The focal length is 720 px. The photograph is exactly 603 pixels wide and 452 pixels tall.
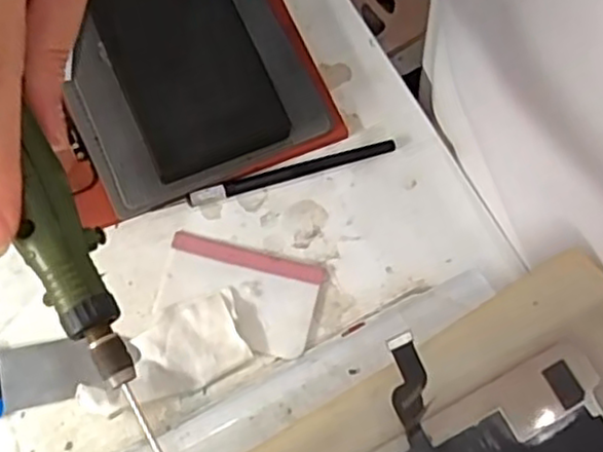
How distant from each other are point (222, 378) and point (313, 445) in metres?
0.154

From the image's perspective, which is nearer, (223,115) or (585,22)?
(585,22)

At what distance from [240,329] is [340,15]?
0.653 ft

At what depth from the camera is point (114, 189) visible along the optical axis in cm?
37.7

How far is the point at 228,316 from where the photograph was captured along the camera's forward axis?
1.180 ft

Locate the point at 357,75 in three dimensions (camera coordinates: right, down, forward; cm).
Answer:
(3.3, -8.7, 42.0)

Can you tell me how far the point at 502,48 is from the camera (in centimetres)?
30.8

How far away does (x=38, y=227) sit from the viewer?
196mm

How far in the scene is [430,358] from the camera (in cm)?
22.0

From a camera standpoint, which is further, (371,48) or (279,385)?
(371,48)

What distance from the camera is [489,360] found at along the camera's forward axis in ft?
0.714

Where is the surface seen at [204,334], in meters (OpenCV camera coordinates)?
(-0.048, 0.054, 0.359)

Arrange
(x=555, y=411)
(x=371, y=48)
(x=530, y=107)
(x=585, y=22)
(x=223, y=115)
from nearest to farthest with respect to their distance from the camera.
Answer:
1. (x=555, y=411)
2. (x=585, y=22)
3. (x=530, y=107)
4. (x=223, y=115)
5. (x=371, y=48)

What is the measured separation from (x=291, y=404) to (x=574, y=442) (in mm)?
105

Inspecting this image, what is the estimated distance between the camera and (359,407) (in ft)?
0.693

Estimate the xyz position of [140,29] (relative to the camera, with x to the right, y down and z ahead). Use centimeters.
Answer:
(-8.8, -10.8, 39.1)

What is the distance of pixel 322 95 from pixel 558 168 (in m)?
0.141

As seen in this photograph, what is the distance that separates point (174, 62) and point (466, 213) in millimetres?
179

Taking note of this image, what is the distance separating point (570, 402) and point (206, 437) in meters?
0.130

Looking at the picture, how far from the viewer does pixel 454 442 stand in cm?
20.5

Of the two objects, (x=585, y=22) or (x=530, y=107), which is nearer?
(x=585, y=22)

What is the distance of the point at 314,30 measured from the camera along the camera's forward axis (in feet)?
1.393

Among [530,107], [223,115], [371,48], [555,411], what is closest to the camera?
[555,411]
